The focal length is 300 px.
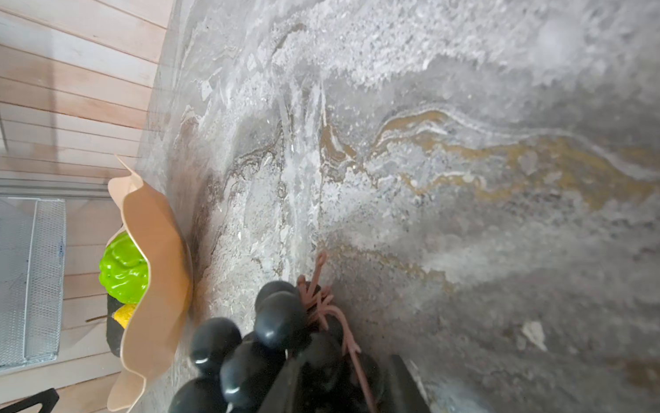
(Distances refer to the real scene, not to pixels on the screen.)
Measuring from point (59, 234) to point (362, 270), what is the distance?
849mm

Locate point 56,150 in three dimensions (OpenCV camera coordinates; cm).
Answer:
(-63.7, -12.3, 70.8)

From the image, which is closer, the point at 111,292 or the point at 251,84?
the point at 251,84

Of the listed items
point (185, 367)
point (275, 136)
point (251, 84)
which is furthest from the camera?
point (185, 367)

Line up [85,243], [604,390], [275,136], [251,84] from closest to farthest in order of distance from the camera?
[604,390] < [275,136] < [251,84] < [85,243]

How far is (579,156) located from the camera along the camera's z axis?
0.229 feet

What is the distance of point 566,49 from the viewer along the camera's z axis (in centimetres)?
7.2

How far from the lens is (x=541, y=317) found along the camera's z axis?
0.075 m

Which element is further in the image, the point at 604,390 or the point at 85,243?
the point at 85,243

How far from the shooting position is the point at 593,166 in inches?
2.66

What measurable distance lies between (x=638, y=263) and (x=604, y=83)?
1.53 inches

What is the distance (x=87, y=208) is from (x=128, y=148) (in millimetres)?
243

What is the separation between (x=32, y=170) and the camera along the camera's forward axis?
2.478 ft

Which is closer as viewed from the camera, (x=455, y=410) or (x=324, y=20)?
(x=455, y=410)

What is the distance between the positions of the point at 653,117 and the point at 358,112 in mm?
93

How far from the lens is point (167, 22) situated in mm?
491

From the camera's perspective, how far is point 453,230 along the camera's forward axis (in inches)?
3.74

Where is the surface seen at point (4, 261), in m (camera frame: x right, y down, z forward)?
(-0.667, 0.106, 0.625)

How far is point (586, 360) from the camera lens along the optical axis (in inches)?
2.69

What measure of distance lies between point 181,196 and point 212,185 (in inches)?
4.50

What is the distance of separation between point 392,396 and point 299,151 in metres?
0.122

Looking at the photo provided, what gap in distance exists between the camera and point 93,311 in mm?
774

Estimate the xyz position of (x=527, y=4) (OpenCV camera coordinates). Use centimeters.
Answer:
(5.4, -5.2, 7.9)
